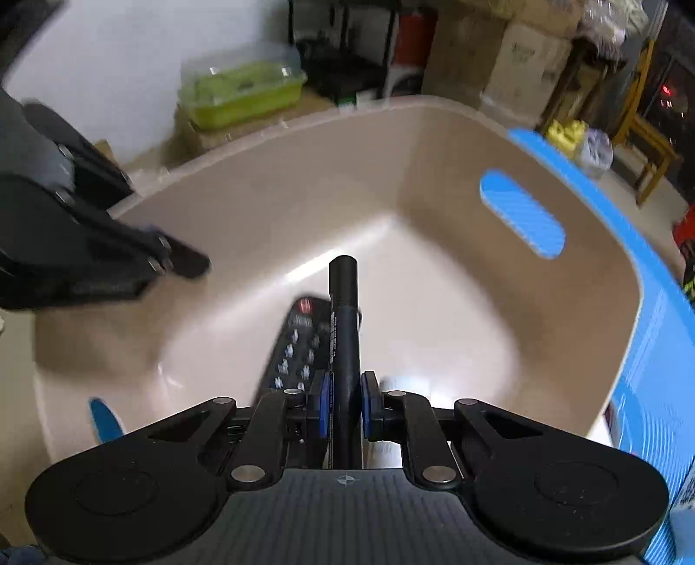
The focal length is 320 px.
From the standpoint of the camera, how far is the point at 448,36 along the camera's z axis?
659 millimetres

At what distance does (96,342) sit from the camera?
138 millimetres

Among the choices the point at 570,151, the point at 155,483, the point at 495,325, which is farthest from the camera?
the point at 570,151

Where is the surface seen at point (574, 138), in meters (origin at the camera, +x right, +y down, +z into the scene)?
(1.014, -0.741, 1.025)

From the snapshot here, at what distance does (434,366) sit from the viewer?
0.753ft

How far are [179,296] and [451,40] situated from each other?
3.207ft

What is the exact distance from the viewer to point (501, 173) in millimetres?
209

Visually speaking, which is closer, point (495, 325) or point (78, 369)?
point (78, 369)

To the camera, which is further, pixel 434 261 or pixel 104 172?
pixel 434 261

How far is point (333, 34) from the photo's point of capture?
2.623ft

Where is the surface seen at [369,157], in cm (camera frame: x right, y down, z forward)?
(1.7, -10.7, 21.7)

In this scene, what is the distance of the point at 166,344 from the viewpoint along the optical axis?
0.687 feet

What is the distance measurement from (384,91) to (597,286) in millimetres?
1002

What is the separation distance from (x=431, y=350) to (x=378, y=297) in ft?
0.192

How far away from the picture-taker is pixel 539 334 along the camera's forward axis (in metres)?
0.223

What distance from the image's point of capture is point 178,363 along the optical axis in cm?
21.0

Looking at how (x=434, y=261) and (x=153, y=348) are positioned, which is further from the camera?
(x=434, y=261)

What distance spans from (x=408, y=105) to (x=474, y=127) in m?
0.053

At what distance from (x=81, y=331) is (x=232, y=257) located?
4.33 inches

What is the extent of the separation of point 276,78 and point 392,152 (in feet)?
2.435

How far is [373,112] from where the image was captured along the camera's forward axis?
18.4 centimetres

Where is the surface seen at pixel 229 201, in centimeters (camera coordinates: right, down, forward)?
(-6.7, -6.0, 17.1)

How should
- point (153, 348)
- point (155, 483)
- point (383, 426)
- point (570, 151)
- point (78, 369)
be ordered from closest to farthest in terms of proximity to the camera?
point (155, 483)
point (383, 426)
point (78, 369)
point (153, 348)
point (570, 151)
